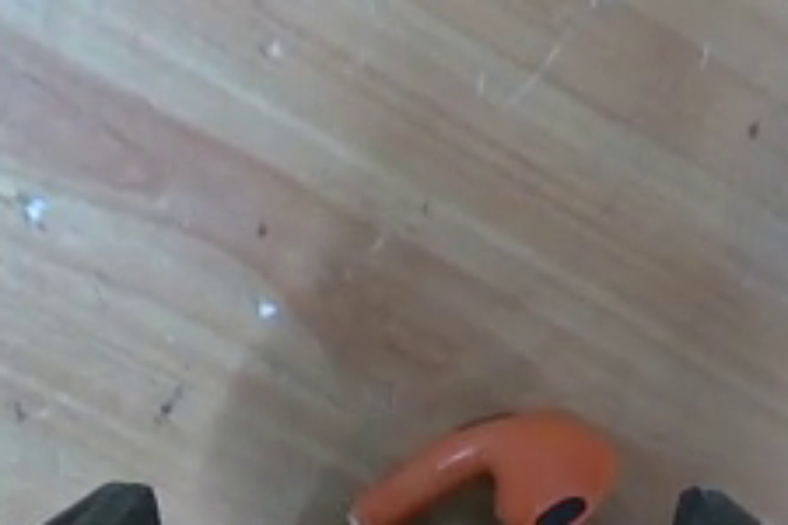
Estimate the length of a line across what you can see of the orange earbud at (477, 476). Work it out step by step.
True size ≈ 2.9 cm
Edge pixels: (383, 476), (614, 476)
Size in pixels = 614 - 383 = 231 px
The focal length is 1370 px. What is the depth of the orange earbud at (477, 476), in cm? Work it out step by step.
Distance from the camera = focal length * true size / size in pixels = 1370 * 2.9 / 231 = 17.2 cm
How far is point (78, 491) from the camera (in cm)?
17.1
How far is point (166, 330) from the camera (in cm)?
16.5
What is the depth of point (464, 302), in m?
0.165
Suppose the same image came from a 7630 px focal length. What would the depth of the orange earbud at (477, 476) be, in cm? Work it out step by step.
Distance from the camera = focal length * true size / size in pixels = 7630 * 2.9 / 231 = 95.8 cm
